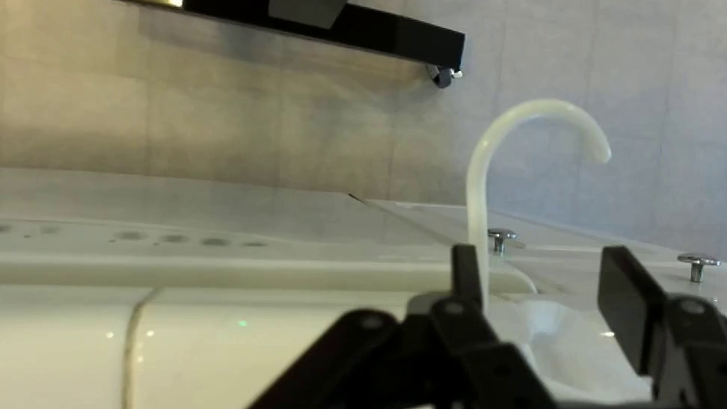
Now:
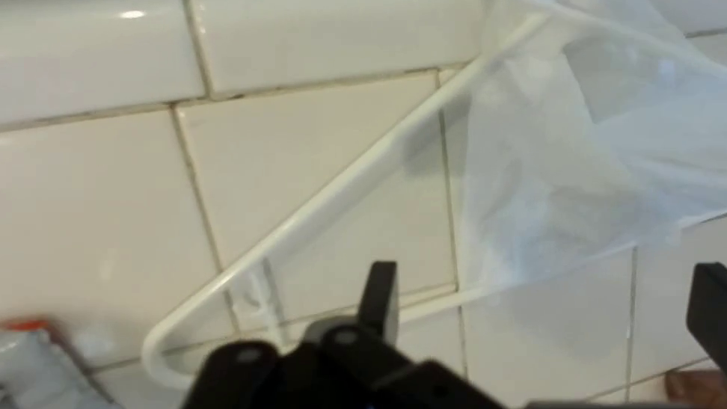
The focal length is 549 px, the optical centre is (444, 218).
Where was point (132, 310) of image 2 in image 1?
out of view
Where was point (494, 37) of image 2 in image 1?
hidden
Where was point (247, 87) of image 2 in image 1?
out of view
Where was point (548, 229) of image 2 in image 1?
out of view
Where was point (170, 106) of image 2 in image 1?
out of view
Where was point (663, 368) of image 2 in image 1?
out of view
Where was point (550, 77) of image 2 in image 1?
out of view
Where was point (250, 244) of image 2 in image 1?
out of view
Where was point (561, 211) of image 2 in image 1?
out of view
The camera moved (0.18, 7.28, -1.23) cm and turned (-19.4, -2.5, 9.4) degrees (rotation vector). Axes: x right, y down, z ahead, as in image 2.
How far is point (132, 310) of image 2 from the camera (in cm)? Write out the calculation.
In image 1: out of view, so can't triangulate
Estimated depth ≈ 24.4 cm
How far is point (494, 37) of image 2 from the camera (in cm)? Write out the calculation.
In image 1: hidden, so can't triangulate
Estimated depth ≈ 25.1 cm
